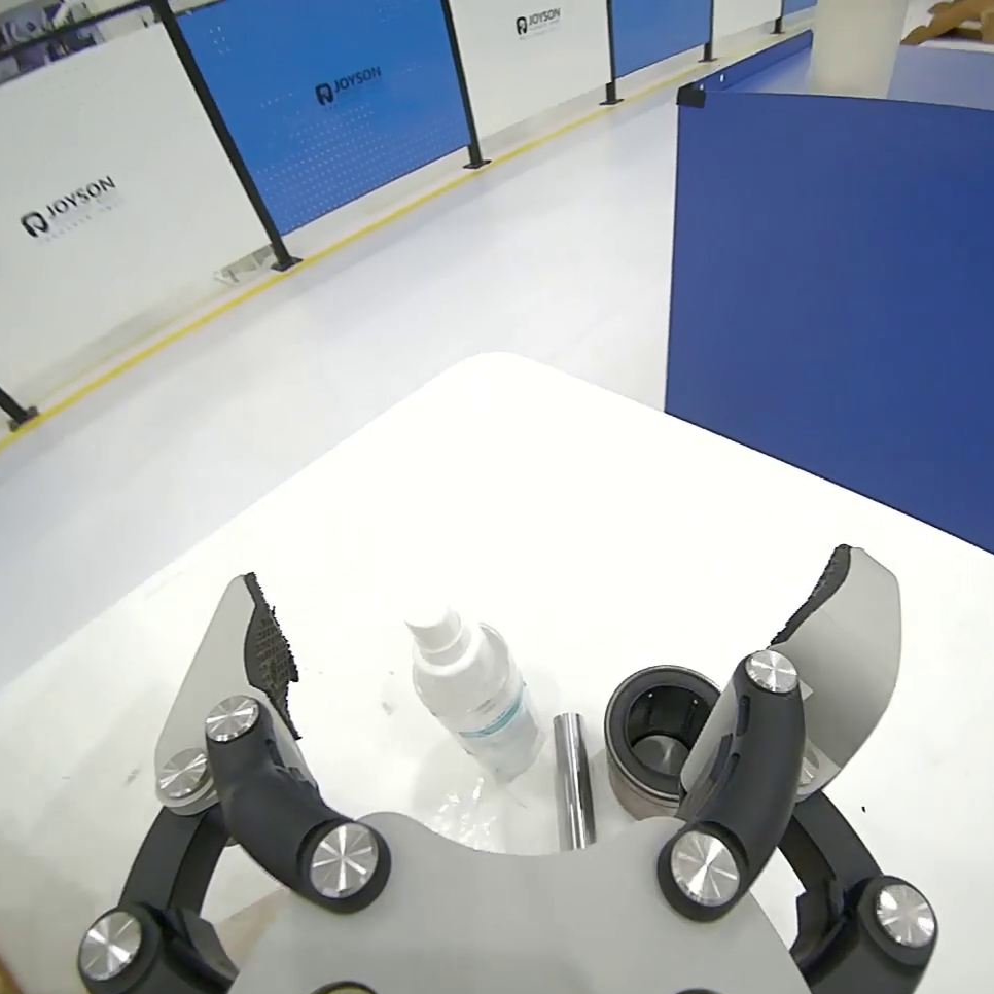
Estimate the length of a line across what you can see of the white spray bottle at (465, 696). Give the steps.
Physical span ≈ 3.7 cm
Opposite edges: (432, 714), (517, 669)
Span in the image = √((517 - 432)² + (714 - 669)²) = 96 px
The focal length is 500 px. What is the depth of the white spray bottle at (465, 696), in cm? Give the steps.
Distance from the camera = focal length · physical span / span in the image = 500 · 3.7 / 96 = 19.3 cm
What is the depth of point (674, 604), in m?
0.307
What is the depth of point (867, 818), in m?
0.220
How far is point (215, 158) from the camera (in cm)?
210.6
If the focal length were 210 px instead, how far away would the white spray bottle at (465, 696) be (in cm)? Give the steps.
Distance from the camera = focal length · physical span / span in the image = 210 · 3.7 / 96 = 8.1 cm
